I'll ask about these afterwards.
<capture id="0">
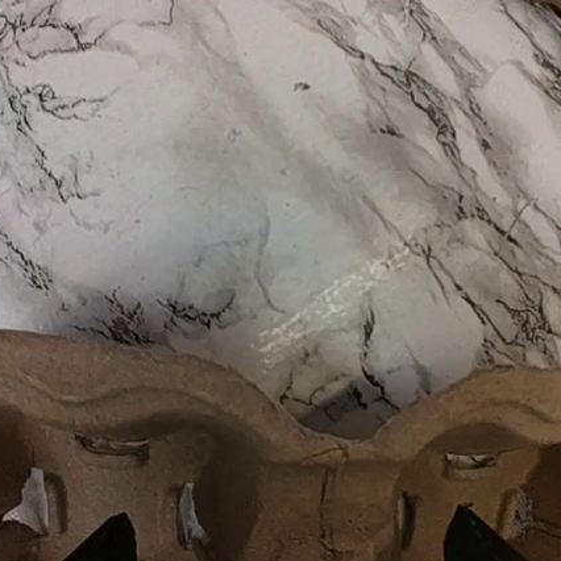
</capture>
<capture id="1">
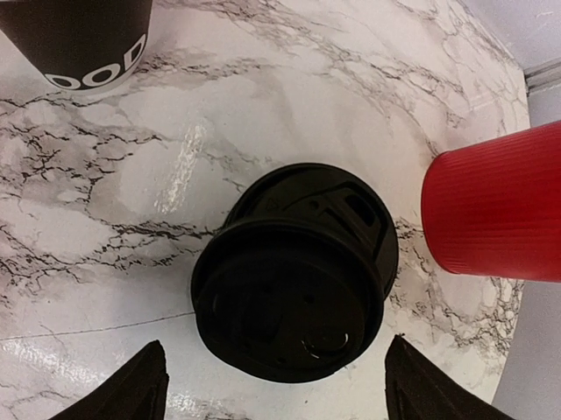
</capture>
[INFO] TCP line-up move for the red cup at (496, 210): right 14 cm, then up 2 cm
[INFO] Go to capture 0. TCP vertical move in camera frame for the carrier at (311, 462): up
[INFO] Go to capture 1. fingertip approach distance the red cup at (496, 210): 7 cm
